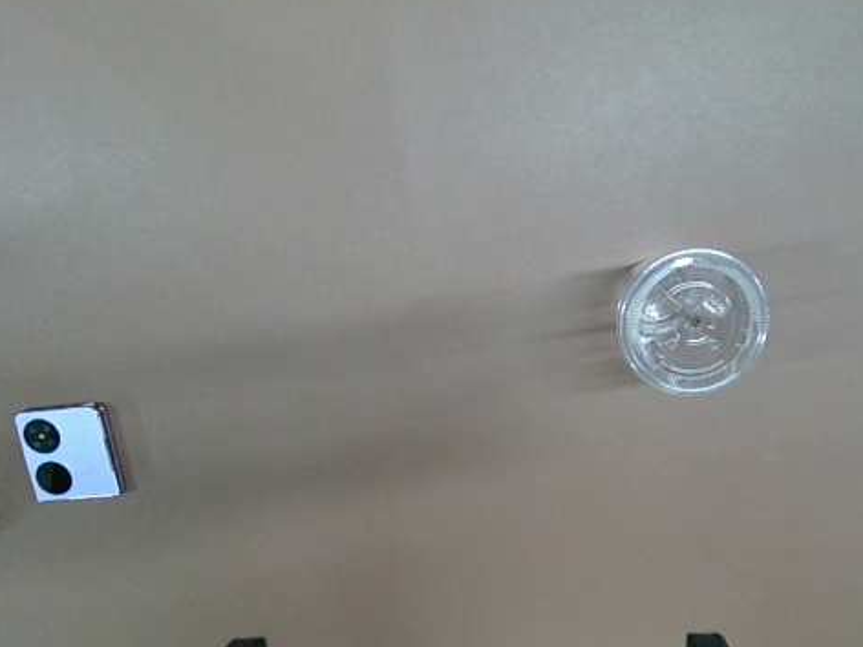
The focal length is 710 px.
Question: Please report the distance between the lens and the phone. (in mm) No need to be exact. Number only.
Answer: 615

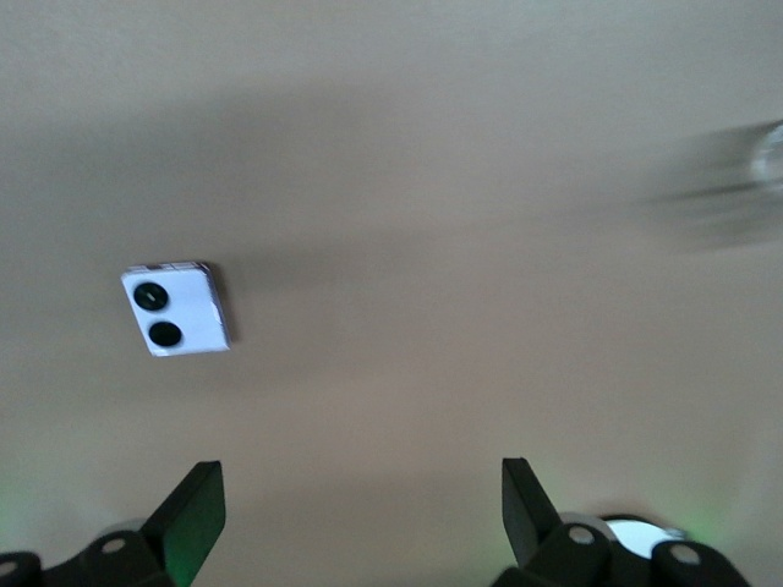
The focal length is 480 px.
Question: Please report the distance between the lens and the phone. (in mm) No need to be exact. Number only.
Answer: 419

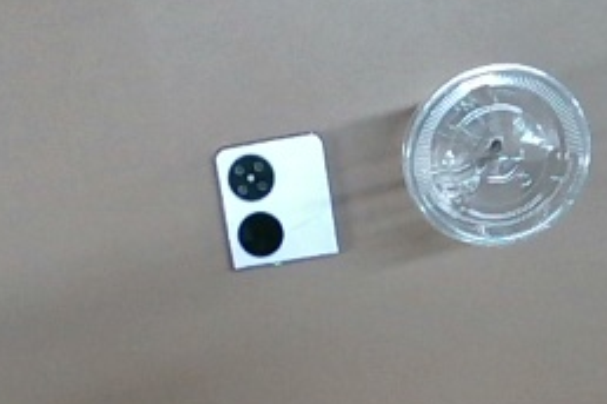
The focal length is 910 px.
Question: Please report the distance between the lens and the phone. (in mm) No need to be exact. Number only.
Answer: 637

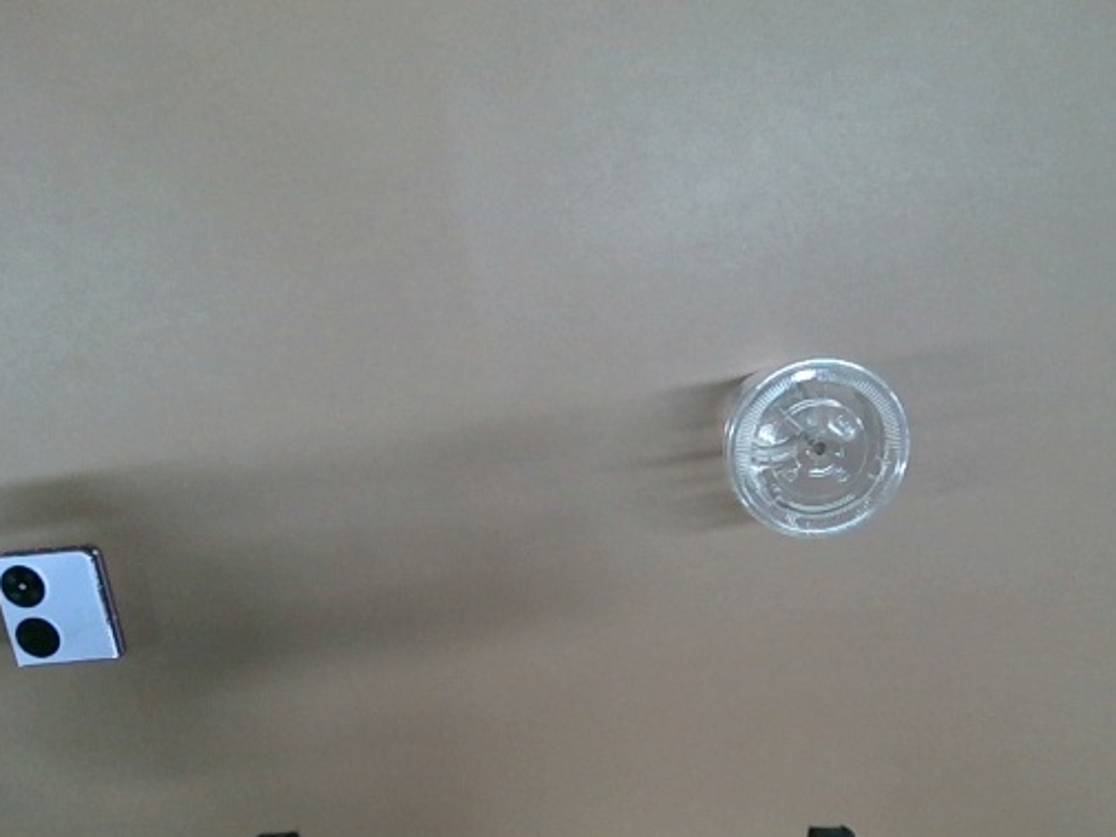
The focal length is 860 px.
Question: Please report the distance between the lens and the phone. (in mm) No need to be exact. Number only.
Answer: 611

